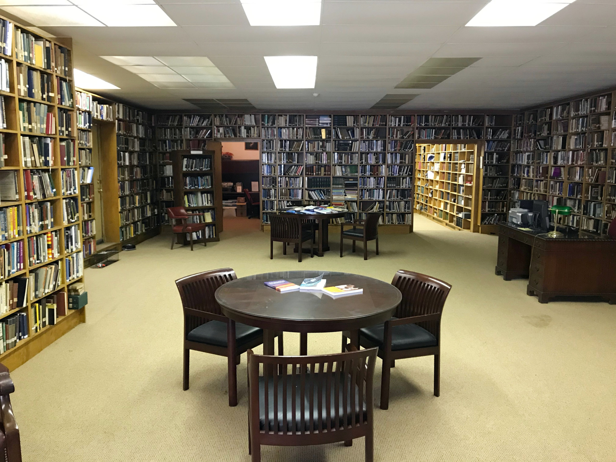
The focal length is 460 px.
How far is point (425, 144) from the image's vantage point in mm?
14203

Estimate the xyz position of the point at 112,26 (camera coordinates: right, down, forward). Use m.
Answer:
(-1.83, -1.91, 4.28)

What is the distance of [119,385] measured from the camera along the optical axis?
3.31m

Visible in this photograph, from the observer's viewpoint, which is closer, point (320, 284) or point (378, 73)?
point (320, 284)

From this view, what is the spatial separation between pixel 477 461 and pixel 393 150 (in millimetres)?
8759

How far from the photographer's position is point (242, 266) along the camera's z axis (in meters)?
7.08

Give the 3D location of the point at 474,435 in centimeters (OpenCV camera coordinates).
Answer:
(99, 122, 272)

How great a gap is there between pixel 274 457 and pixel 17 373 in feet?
7.44

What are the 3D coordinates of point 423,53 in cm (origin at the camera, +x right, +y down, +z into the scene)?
(130, -201, 516)

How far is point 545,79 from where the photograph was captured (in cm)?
661

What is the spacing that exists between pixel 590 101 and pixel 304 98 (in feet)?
16.2

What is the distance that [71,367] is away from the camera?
11.8 ft

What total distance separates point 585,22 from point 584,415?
332 centimetres

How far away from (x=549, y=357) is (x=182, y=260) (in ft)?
18.3

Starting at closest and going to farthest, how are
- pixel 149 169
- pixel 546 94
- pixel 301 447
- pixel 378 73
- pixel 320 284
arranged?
pixel 301 447
pixel 320 284
pixel 378 73
pixel 546 94
pixel 149 169

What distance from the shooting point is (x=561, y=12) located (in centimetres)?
383

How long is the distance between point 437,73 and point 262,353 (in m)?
4.76

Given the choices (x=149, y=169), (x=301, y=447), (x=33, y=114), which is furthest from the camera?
(x=149, y=169)

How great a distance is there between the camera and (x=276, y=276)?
3418mm

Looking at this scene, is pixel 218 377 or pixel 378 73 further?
pixel 378 73

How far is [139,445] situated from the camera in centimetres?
260

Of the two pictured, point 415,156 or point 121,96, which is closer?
point 121,96

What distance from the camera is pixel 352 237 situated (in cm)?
791
